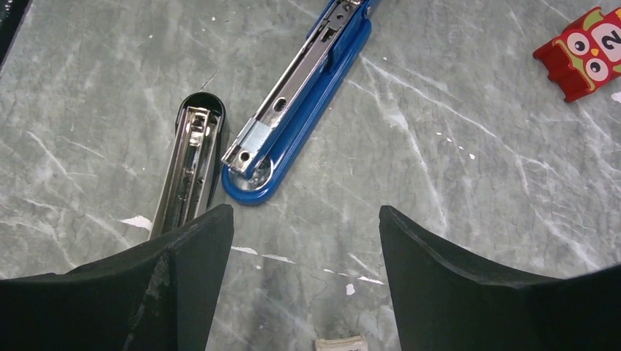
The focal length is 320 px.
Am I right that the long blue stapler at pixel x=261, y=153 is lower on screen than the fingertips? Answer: No.
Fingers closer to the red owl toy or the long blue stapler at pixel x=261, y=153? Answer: The long blue stapler.
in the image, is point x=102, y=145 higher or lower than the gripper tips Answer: Higher.
